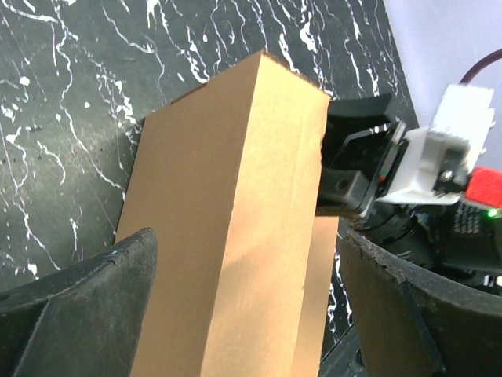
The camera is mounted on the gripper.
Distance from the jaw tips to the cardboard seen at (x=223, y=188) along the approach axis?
1.5 in
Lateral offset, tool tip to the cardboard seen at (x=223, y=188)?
left 0.5 in
